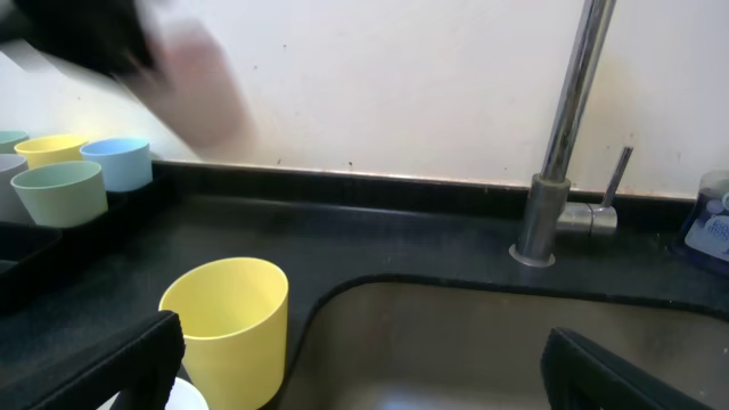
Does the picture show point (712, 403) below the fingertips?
Yes.
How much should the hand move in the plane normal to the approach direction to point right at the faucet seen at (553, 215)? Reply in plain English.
The sideways and vertical offset from the gripper's axis to the faucet seen at (553, 215) is 7.1 inches to the right and 4.0 inches down.
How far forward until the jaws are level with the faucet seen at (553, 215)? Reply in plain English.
Projected onto the approach axis, the distance from the fingertips to the faucet seen at (553, 215) comes to 9.8 inches.
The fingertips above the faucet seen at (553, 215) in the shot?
No.
